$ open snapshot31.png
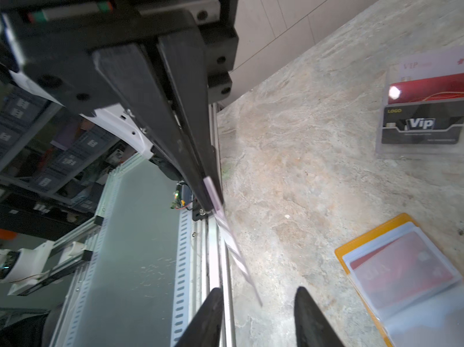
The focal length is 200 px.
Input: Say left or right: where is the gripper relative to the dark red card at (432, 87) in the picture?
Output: left
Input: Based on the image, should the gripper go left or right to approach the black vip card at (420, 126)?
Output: right
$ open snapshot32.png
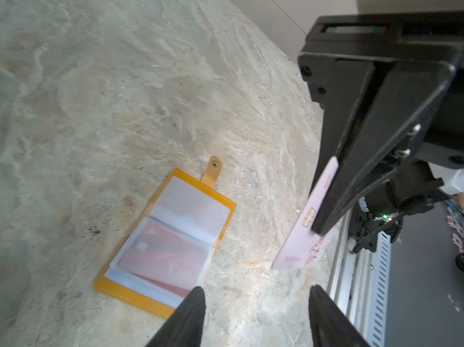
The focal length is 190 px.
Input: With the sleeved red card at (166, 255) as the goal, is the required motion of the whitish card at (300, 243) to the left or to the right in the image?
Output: left
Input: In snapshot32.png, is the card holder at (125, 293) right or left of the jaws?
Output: left
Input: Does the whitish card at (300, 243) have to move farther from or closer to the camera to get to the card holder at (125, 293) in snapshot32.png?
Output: farther
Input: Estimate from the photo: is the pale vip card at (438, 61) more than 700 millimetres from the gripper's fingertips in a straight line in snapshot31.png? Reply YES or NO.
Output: NO
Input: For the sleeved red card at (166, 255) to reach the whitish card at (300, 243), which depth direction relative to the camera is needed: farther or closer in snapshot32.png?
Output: closer
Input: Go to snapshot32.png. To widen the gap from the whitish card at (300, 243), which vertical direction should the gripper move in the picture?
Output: down
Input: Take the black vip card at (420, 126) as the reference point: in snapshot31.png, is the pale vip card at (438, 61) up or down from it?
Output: up
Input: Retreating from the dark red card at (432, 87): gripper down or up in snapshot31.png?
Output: down
